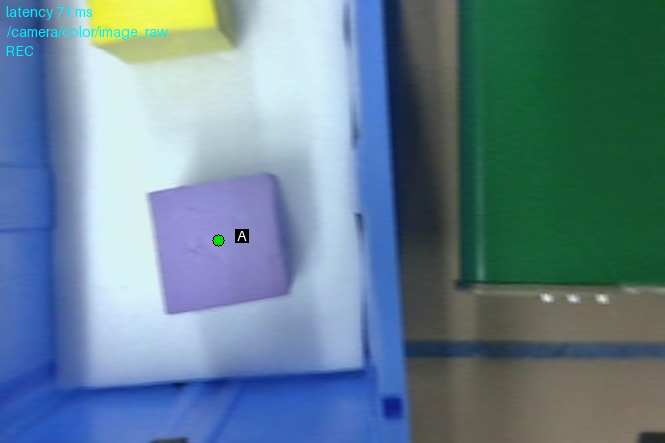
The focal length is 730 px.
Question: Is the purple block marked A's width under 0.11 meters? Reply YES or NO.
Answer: YES

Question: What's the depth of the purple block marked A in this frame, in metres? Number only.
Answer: 0.367

